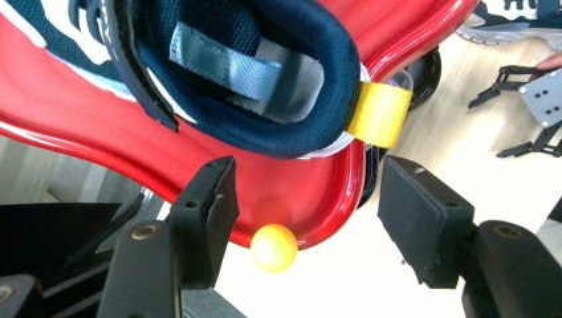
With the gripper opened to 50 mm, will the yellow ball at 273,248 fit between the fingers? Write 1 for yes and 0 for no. 1
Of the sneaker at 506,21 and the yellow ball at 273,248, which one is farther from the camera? The sneaker
